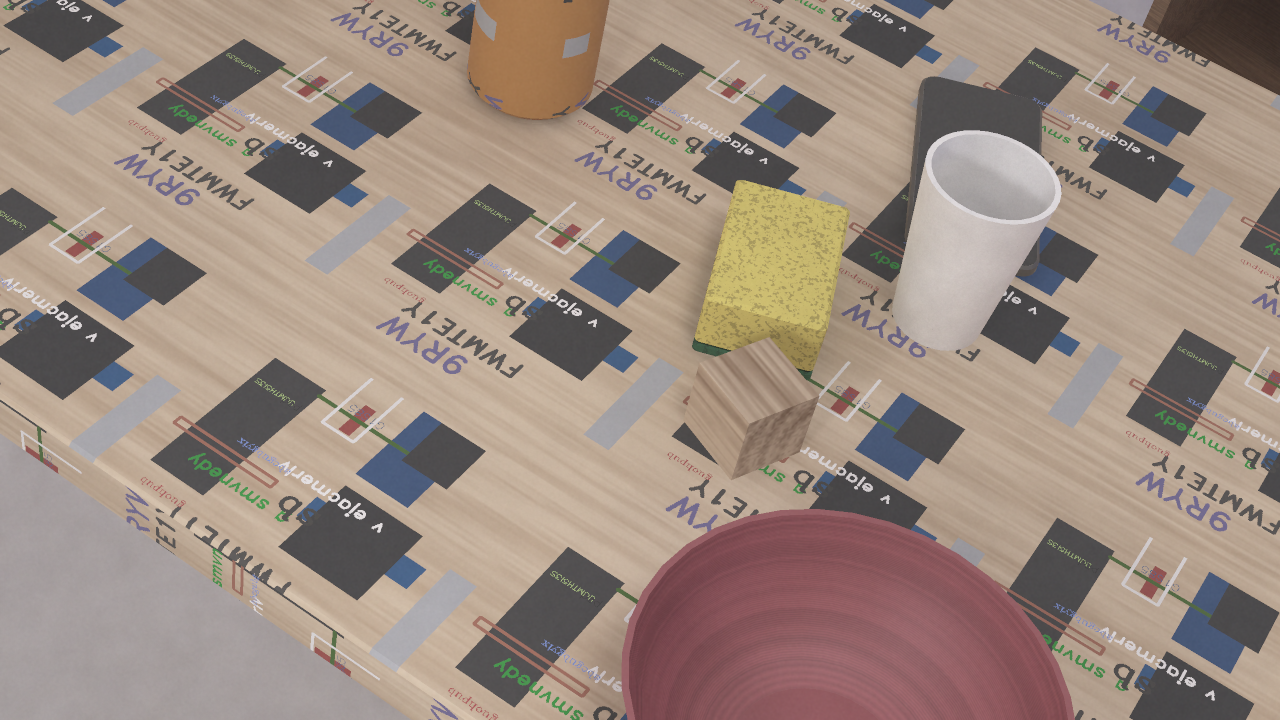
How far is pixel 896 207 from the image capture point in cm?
105.9

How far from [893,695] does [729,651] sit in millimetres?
75

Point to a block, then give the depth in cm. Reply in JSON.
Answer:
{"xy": [750, 407], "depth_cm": 87.8}

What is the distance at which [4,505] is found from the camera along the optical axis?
1923 mm

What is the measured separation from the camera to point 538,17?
99.9 centimetres

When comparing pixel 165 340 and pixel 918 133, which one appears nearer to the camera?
pixel 165 340

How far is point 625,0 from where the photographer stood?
3.770 feet

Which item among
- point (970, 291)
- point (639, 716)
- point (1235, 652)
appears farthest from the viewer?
point (970, 291)

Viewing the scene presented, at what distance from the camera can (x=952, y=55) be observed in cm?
116.8

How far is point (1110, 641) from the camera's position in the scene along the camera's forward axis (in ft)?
2.865

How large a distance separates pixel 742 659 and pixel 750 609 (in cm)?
2.2

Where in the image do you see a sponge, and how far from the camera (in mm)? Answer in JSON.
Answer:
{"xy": [773, 274], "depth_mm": 947}

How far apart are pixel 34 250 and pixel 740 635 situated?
396mm

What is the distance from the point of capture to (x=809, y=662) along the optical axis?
2.718 ft

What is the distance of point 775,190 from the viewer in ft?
3.251

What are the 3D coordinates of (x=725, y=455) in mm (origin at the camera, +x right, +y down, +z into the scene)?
(41, 45, 898)

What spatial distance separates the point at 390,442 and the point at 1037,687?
313 millimetres

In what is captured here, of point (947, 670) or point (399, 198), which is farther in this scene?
point (399, 198)

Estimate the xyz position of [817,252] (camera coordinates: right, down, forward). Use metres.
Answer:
(0.090, -0.055, 0.963)
